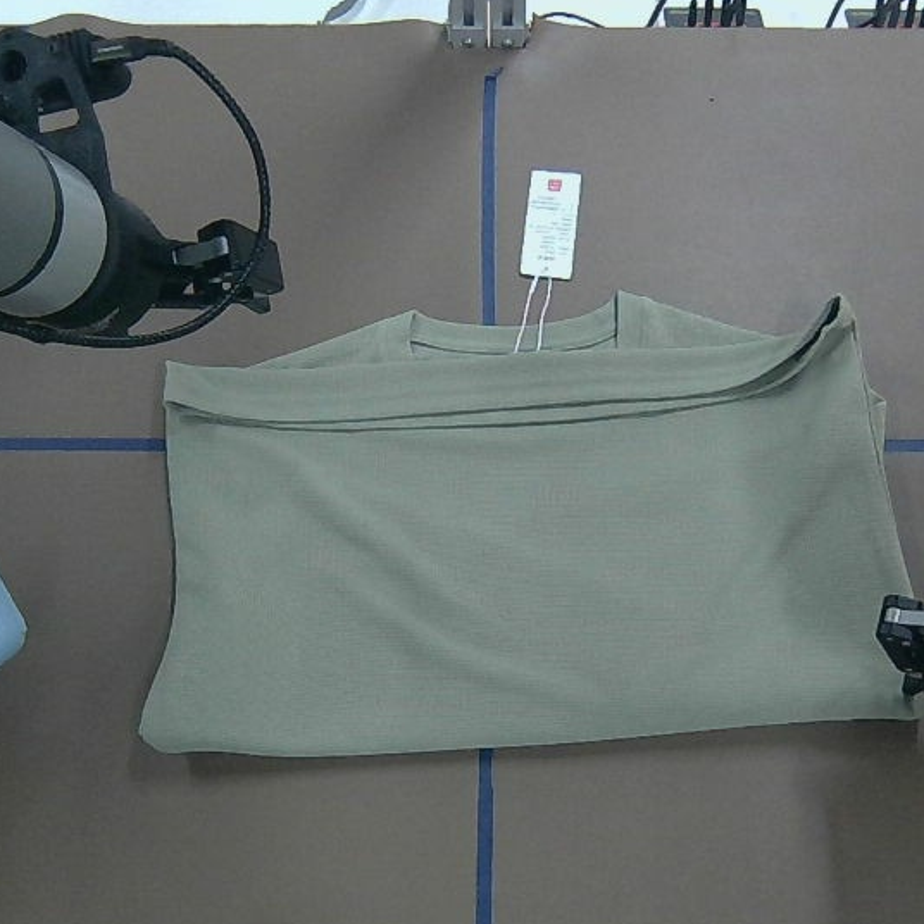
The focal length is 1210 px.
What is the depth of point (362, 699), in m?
0.817
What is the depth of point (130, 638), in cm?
84.7
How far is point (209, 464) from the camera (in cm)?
87.5
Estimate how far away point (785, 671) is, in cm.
82.2
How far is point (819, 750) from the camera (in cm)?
82.1
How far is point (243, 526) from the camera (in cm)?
85.6
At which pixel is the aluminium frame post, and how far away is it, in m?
(486, 9), 0.994 m
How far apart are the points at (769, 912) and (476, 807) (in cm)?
20.3
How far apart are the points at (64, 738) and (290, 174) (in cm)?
48.6
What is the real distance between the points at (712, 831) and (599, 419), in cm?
31.2
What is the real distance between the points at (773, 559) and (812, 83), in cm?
44.7
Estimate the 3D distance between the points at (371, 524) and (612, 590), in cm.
17.8
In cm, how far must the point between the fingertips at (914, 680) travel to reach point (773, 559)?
12.7
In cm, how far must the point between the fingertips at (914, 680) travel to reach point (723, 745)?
13.5
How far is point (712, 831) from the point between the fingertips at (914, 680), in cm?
17.0
